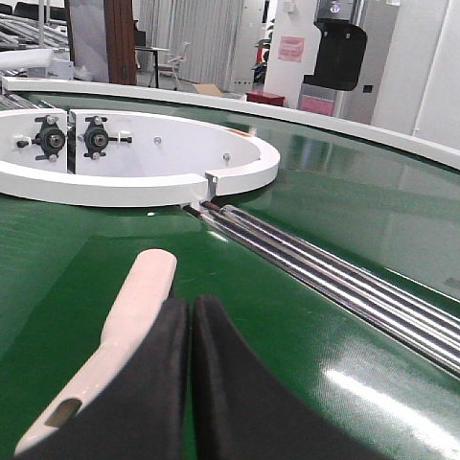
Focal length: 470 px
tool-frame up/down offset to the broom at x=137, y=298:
4.6 inches down
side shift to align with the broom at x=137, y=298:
1.4 inches left
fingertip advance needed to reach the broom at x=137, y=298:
8.2 inches
